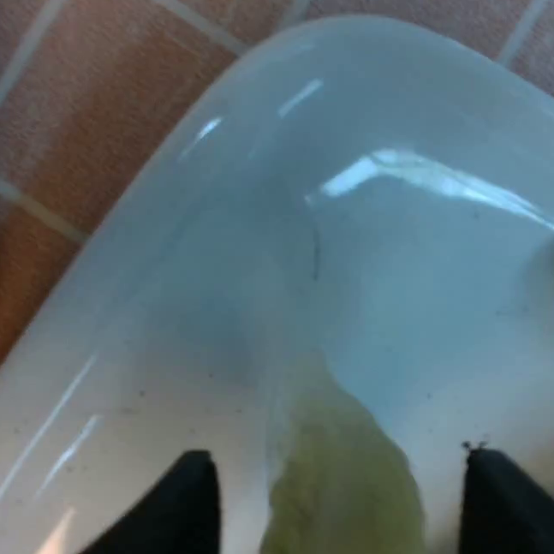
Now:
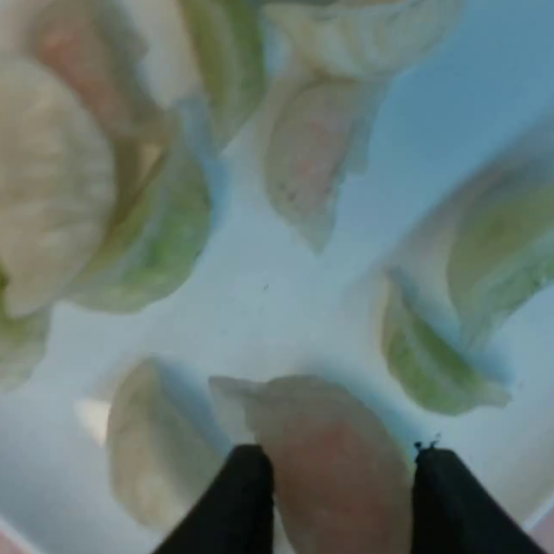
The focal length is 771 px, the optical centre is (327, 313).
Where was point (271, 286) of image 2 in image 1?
out of view
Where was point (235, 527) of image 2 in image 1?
on the gripper
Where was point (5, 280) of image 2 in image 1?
out of view
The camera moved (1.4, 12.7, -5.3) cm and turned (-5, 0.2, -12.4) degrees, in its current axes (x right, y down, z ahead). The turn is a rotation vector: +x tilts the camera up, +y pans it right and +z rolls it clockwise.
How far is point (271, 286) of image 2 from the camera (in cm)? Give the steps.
In image 1: out of view, so can't triangulate
Depth ≈ 21.3 cm
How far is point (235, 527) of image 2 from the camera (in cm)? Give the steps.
In image 1: it moves with the camera, so can't triangulate
Depth ≈ 9.0 cm
